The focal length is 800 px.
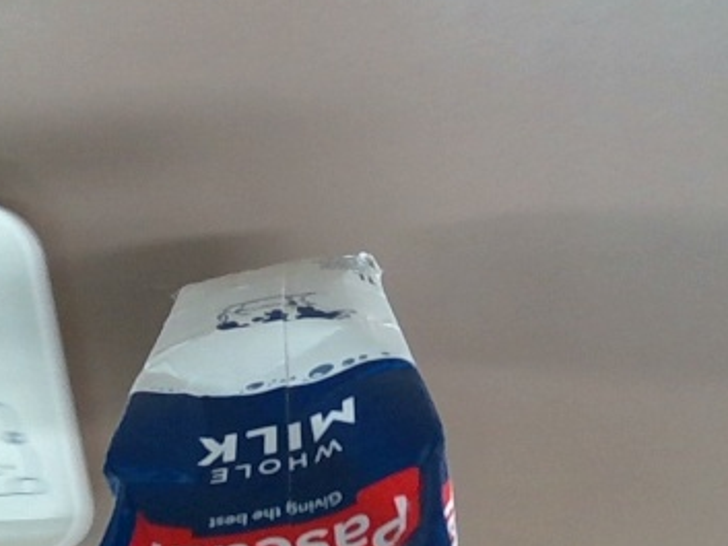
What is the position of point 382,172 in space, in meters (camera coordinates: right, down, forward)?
(0.009, -0.052, 0.414)

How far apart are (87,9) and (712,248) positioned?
13.40 inches

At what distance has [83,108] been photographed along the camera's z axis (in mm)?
405

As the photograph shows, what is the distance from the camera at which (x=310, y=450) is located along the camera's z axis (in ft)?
0.502

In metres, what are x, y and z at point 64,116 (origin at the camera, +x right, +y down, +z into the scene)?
(-0.153, -0.080, 0.406)

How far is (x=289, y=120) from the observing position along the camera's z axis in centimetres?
40.6

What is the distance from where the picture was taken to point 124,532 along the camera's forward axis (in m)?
0.135

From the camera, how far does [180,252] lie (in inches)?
16.79

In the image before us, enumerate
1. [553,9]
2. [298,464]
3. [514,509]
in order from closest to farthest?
[298,464] < [553,9] < [514,509]

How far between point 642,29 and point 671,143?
5.8cm

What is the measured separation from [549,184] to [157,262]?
21.0 cm

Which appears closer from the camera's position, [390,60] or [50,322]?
[390,60]

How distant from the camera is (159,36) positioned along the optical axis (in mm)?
394

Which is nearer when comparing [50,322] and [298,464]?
[298,464]

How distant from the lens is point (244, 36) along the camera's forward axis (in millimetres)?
394

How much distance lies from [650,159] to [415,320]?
0.146 m

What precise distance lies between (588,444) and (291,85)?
25.9 centimetres

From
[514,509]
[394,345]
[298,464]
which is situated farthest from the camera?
[514,509]

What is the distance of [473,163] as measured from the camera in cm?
41.2

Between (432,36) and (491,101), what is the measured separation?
0.144ft

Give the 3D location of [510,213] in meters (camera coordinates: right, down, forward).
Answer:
(0.076, -0.031, 0.419)

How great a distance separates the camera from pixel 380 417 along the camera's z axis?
0.533 feet
